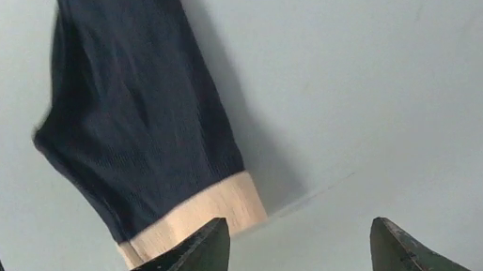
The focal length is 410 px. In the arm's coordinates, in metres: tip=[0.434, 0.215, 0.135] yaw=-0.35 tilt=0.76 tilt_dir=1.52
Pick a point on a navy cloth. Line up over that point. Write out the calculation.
Navy cloth: at (132, 135)
Going straight down, the gripper lands at: (352, 173)
Offset right in the picture ≈ -0.165 m
Offset up in the picture ≈ 0.023 m
Picture right, in the arm's axes = (cos(yaw), sin(yaw)) = (cos(-0.35), sin(-0.35)) = (0.939, -0.343)
Picture up, in the arm's axes = (-sin(yaw), cos(yaw)) = (0.343, 0.939)
Move = offset right × picture right + offset up × picture up = -0.165 × (0.939, -0.343) + 0.023 × (0.343, 0.939) = (-0.147, 0.078) m
New position = tip + move = (0.434, 0.215) + (-0.147, 0.078) = (0.287, 0.293) m
Length of the move = √((-0.147)² + 0.078²) = 0.166 m
Lined up before the move (within 0.02 m)? 0.166 ≥ 0.02, so no
